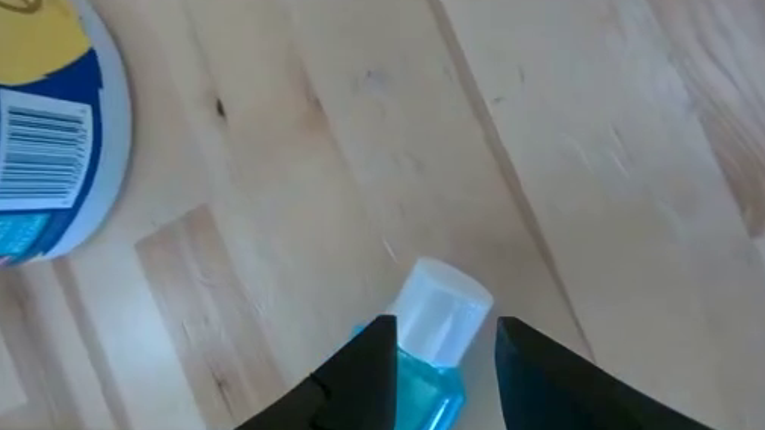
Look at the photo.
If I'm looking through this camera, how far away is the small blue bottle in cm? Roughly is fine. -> 13 centimeters
